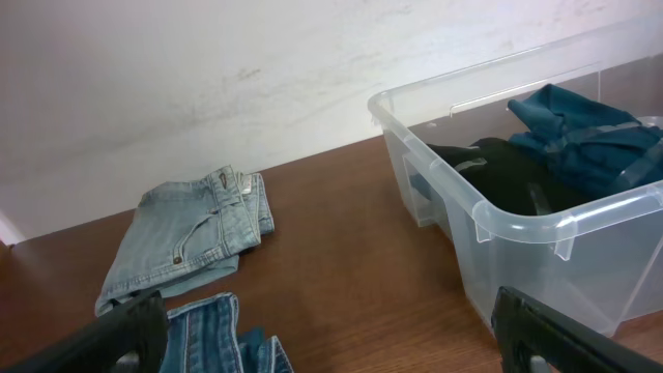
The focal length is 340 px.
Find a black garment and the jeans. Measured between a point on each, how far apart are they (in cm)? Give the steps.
Black garment: at (514, 181), depth ≈ 29.4 cm
Jeans: at (203, 219), depth ≈ 47.0 cm
Difference across the image ≈ 34.4 cm
Depth difference = 47.0 − 29.4 = 17.6 cm
Straight-line distance = √(difference across the image² + depth difference²) = √(34.4² + 17.6²) = 38.6 cm
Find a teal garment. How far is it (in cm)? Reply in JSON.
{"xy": [597, 149], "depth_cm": 29.2}
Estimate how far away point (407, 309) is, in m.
0.295
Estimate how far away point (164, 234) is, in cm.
43.8
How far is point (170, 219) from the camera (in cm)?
47.8
